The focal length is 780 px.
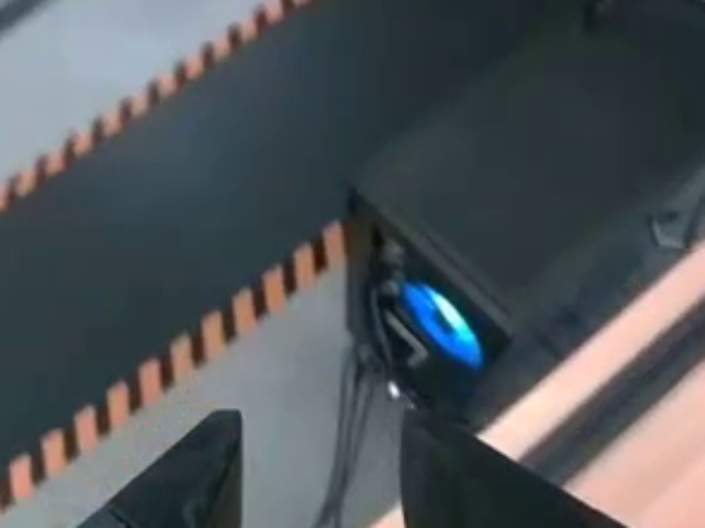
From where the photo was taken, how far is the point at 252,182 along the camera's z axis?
1.301m

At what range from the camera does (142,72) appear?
54.46 inches

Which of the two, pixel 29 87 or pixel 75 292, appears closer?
pixel 75 292

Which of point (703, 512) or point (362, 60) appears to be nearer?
point (703, 512)

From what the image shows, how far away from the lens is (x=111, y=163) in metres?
1.311

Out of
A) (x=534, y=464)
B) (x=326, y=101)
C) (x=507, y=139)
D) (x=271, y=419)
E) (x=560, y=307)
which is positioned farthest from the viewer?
(x=326, y=101)

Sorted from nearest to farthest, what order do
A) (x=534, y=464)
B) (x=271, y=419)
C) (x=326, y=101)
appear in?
(x=534, y=464)
(x=271, y=419)
(x=326, y=101)

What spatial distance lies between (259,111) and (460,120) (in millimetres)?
595

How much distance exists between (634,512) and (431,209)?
0.482 meters

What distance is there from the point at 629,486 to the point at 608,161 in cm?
51.4

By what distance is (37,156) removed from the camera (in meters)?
1.316

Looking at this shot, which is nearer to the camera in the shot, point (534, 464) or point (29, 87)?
point (534, 464)

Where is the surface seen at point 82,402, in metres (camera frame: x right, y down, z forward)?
(-0.420, 0.215, 1.150)

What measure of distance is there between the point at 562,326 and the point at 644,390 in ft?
1.319

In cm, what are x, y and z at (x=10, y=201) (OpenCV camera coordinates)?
(-59.2, -10.9, 128.1)

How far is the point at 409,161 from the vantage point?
823 millimetres

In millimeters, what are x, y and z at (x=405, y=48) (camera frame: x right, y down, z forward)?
(86, -377, 1405)

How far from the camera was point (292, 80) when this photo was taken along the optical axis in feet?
4.522

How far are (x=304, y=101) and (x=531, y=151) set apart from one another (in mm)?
627

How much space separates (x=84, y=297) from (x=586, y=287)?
31.07 inches

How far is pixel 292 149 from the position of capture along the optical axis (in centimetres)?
132.6

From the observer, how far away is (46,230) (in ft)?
4.131

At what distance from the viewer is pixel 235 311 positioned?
121.2cm
